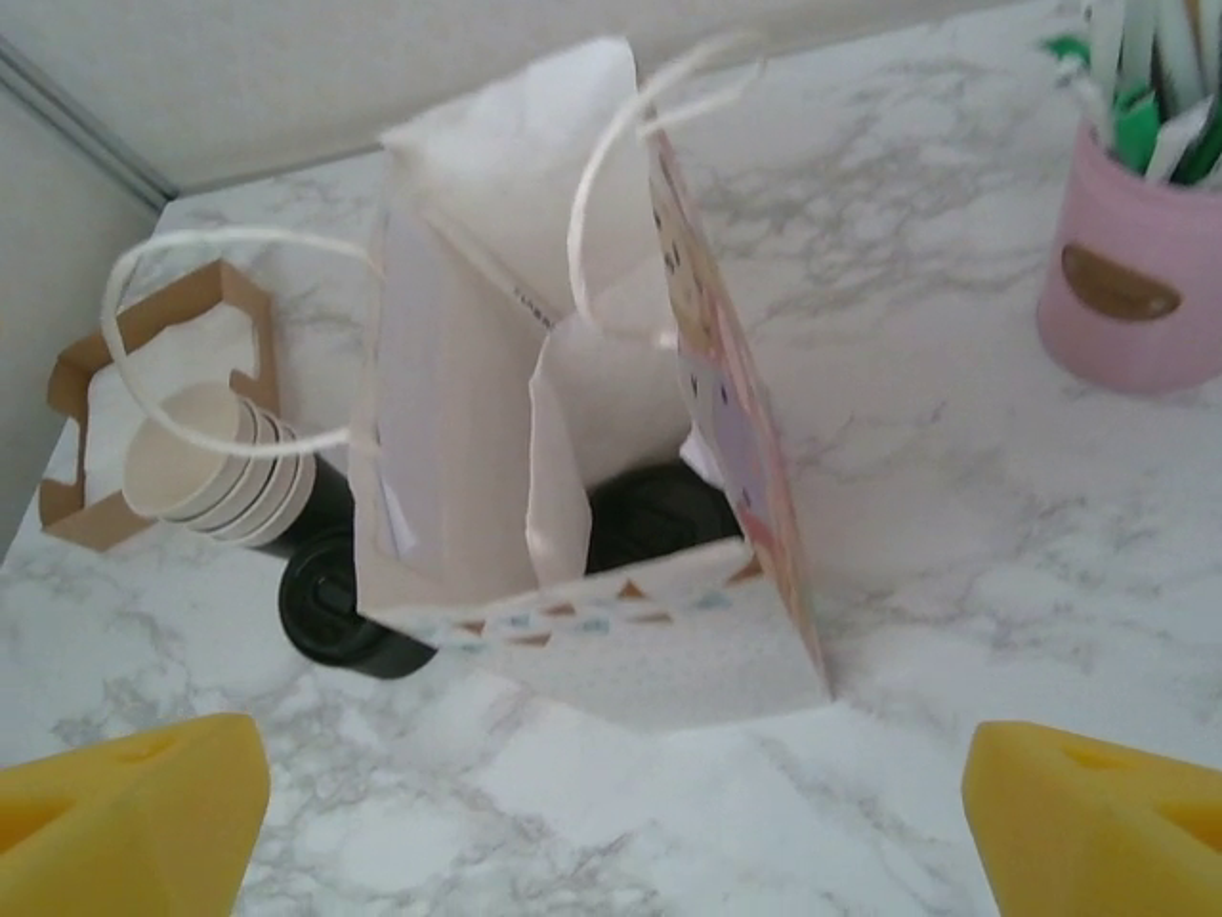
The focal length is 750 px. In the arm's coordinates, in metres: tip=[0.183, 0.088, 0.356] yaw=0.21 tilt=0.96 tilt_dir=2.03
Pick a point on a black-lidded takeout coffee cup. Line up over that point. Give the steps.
Black-lidded takeout coffee cup: at (653, 518)
Spot straight below the gripper: (846, 835)
Error right in the image ≈ -0.055 m
Error up in the image ≈ 0.124 m
Image right, in the arm's axes = (cos(yaw), sin(yaw)) = (cos(0.21), sin(0.21)) = (0.978, 0.208)
Image up, in the arm's axes = (-sin(yaw), cos(yaw)) = (-0.208, 0.978)
Move = error right * image right + error up * image up = -0.055 * (0.978, 0.208) + 0.124 * (-0.208, 0.978) = (-0.080, 0.110) m
Goal = tip + move = (0.183, 0.088) + (-0.080, 0.110) = (0.103, 0.198) m
Distance to move = sqrt((-0.080)^2 + 0.110^2) = 0.136 m
Lined up before the move (within 0.02 m)? 0.136 >= 0.02, so no
